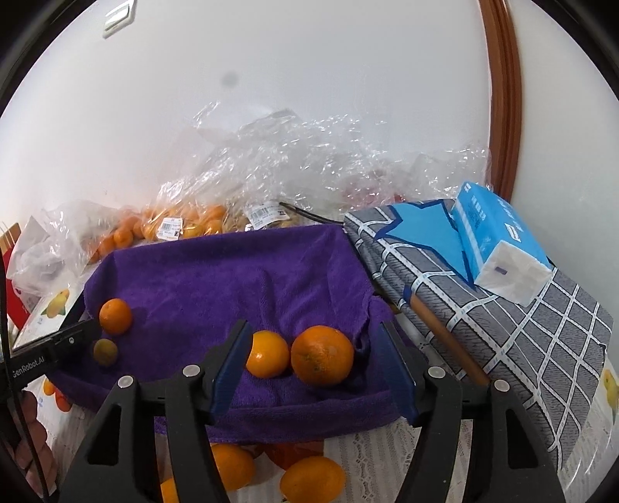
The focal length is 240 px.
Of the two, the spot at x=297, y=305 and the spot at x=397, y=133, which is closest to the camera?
the spot at x=297, y=305
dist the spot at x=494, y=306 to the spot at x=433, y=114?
roughly 37.6 centimeters
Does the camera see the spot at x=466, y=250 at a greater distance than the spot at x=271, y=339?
yes
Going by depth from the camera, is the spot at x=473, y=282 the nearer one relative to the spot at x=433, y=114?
yes
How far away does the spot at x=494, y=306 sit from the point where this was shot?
roughly 16.4 centimeters
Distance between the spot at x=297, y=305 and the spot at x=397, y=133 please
roughly 35.8 centimeters
